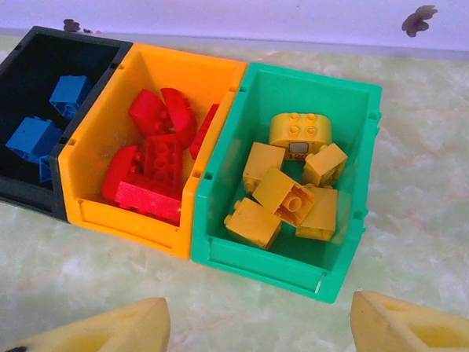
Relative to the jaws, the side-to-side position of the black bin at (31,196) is 20.8 cm left.
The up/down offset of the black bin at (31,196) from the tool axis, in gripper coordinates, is 5.2 cm down.
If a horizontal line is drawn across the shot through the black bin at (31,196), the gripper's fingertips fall below it.
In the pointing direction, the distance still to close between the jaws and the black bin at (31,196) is 18.3 cm.
